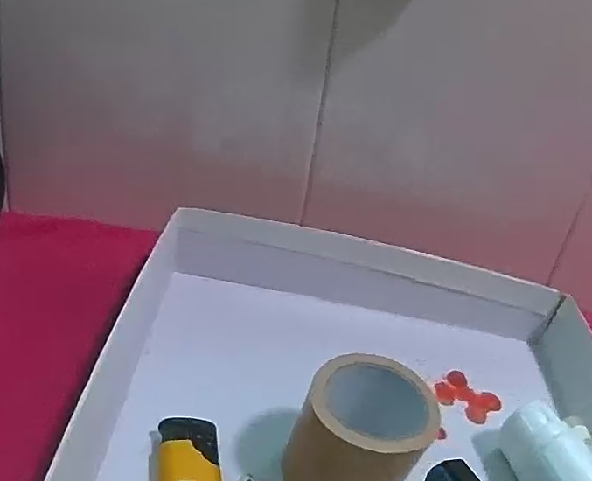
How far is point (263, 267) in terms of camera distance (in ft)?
1.01

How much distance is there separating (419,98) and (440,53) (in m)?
0.03

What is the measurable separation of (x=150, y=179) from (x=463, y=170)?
7.76 inches

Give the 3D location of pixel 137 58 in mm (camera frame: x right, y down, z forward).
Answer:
(-87, -108, 291)

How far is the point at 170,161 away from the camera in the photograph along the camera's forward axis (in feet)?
1.06

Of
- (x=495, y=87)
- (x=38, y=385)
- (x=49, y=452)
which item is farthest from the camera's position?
(x=495, y=87)

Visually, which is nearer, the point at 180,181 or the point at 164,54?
the point at 164,54

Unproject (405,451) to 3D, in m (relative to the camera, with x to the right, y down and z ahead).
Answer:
(0.040, 0.070, 0.173)

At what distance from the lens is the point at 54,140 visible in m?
0.31

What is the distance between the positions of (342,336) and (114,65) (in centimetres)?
20.2

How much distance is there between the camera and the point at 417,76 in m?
0.30

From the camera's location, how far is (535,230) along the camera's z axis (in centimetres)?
35.6

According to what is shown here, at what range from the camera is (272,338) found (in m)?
0.28

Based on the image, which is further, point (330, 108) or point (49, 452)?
point (330, 108)

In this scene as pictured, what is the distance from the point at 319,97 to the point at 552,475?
23.2 centimetres

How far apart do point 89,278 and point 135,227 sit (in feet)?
0.20

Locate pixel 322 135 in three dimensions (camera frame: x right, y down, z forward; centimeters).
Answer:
(1.7, -6.3, 32.0)

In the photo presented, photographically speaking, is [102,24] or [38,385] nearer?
[38,385]

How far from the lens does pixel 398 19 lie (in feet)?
0.94

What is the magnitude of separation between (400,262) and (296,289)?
0.207 ft

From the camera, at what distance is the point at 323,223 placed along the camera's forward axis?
0.35m

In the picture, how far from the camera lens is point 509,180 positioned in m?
0.34

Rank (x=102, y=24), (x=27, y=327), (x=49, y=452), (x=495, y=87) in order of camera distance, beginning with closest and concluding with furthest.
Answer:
(x=49, y=452) → (x=27, y=327) → (x=102, y=24) → (x=495, y=87)
